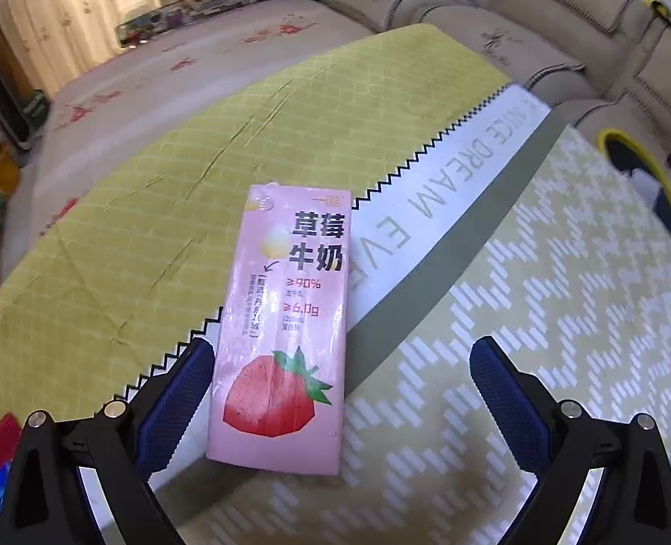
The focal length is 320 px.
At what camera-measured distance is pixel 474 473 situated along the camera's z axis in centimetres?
11.6

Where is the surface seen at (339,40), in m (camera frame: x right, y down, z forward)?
(0.017, -1.076, 1.184)

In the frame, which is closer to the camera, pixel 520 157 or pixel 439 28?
pixel 520 157

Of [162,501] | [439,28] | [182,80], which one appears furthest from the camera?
[182,80]

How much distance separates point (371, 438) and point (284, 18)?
190.6 cm

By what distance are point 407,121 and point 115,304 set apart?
0.20m

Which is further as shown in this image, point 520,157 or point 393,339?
point 520,157

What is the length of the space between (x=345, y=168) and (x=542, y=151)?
166 mm

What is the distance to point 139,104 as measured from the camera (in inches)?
39.17

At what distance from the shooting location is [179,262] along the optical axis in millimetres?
141

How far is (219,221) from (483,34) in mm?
1223

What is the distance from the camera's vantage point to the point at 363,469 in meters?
0.12

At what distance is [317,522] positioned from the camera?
0.352ft

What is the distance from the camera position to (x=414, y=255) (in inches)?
6.27

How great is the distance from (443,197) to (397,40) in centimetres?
16.0

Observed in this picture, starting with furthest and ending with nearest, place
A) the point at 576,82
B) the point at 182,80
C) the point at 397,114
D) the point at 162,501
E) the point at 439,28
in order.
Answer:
the point at 182,80
the point at 439,28
the point at 576,82
the point at 397,114
the point at 162,501

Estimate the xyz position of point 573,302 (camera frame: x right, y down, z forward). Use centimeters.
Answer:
(14.4, 2.0, 15.2)

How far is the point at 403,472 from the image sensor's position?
0.12m

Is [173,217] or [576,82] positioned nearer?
[173,217]

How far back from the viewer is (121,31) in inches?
49.38

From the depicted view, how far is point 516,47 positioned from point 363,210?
1.13 metres

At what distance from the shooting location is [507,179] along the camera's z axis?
184 mm

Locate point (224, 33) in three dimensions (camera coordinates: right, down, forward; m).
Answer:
(-0.598, -1.258, 1.246)
